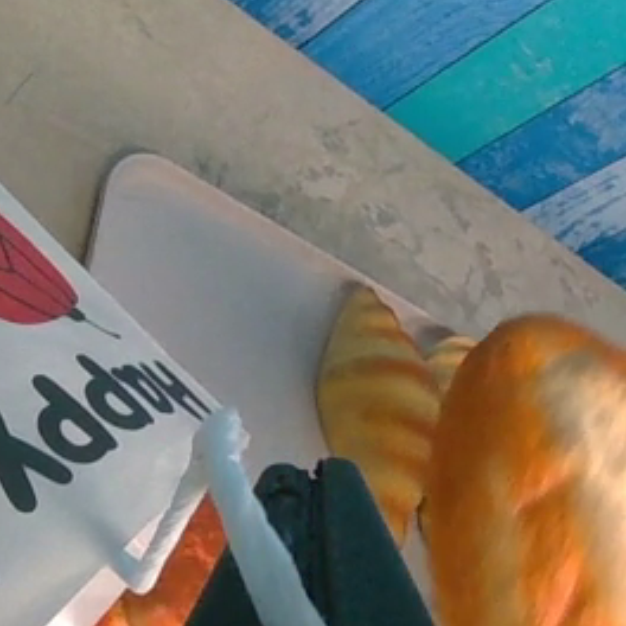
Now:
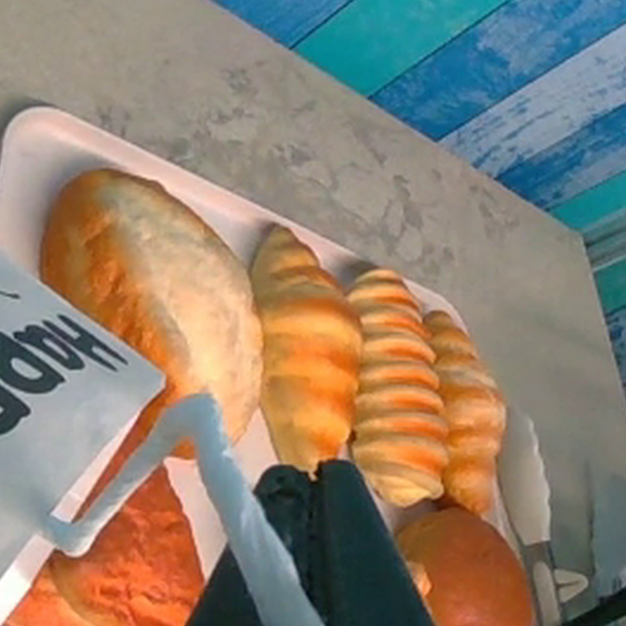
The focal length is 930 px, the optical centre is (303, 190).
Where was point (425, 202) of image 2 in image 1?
[506, 272]
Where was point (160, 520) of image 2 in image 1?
hidden
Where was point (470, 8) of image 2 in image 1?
[564, 82]
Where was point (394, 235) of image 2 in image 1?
[474, 303]
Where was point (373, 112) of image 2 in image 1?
[459, 178]
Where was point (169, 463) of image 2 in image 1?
hidden
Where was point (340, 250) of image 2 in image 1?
[420, 313]
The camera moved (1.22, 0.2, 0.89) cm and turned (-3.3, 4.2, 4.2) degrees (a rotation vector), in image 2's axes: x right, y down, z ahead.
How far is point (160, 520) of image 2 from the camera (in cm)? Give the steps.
Match in image 1: hidden, so can't triangulate
Depth by eye ≈ 37.1 cm
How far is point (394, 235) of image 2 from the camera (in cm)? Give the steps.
Match in image 1: (474, 303)
Lens distortion: small
Without the rotation = (474, 303) rotated by (3.3, -4.2, -4.2) degrees = (409, 238)
Disparity in x = 409 - 394 = 15 px
Pixels from centre = 409 - 303 = 106 px
Depth = (focal length · move right - pixels from centre · move ahead) / disparity = (930 · 1.22 - 106 · 0.89) / 15 = (1134.6 - 94.34) / 15 = 1040.26 / 15 = 69.4 cm
